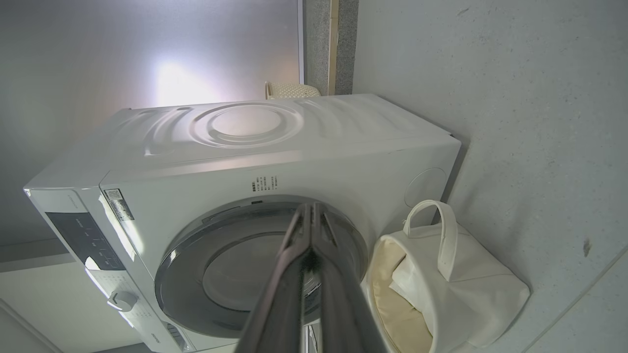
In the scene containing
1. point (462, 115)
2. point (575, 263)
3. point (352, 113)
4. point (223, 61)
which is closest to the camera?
point (575, 263)

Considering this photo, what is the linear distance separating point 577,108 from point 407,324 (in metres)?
0.544

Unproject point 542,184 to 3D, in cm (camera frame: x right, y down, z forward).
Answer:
(38.2, 1.7, 38.7)

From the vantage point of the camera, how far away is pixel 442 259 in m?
0.379

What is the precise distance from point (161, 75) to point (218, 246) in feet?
2.975

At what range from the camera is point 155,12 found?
911 millimetres

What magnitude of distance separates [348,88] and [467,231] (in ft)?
2.125

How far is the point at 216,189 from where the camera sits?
39.2 cm

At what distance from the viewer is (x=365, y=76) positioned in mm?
845

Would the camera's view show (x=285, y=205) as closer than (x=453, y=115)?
Yes

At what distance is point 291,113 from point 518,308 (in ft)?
2.010

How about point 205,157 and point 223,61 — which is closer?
point 205,157

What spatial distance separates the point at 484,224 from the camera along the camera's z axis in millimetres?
496

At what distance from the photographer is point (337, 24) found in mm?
834

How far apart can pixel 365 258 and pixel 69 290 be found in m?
1.608

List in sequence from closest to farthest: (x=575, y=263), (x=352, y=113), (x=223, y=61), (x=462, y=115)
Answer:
(x=575, y=263) → (x=462, y=115) → (x=352, y=113) → (x=223, y=61)

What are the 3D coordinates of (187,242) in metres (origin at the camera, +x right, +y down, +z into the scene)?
(-0.218, 0.121, 0.421)

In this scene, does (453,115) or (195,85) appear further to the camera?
(195,85)

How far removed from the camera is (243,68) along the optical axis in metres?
1.090

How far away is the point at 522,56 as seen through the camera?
1.272 feet

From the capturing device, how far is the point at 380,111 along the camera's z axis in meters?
0.646

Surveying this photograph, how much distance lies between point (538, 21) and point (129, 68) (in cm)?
127.4

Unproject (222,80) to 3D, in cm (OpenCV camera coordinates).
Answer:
(-40.2, -42.2, 108.8)
